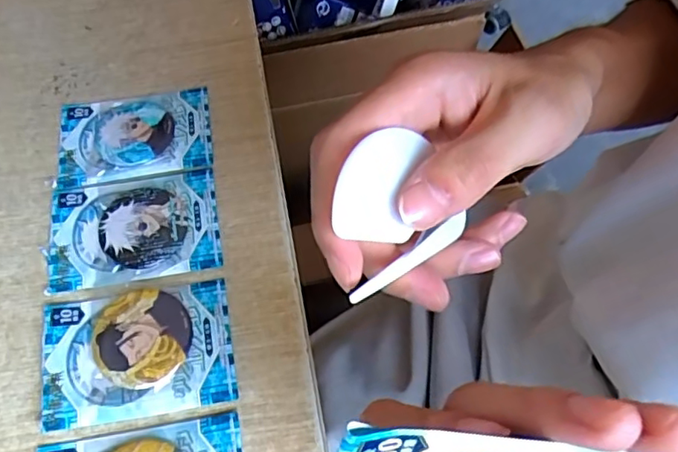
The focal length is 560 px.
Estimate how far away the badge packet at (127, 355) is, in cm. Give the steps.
Edge pixels: (40, 370), (232, 344)
Physical size ≈ 10.7 cm
Size in the image = √((232 - 40)² + (370 - 344)²) = 194 px
Depth = focal length × physical size / size in the image = 560 × 10.7 / 194 = 30.9 cm
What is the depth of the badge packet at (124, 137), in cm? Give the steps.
Edge pixels: (58, 147), (210, 127)
Physical size ≈ 10.5 cm
Size in the image = √((210 - 58)² + (147 - 127)²) = 153 px
Depth = focal length × physical size / size in the image = 560 × 10.5 / 153 = 38.4 cm
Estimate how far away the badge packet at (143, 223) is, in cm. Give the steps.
Edge pixels: (43, 250), (219, 223)
Physical size ≈ 11.0 cm
Size in the image = √((219 - 43)² + (250 - 223)²) = 178 px
Depth = focal length × physical size / size in the image = 560 × 11.0 / 178 = 34.6 cm
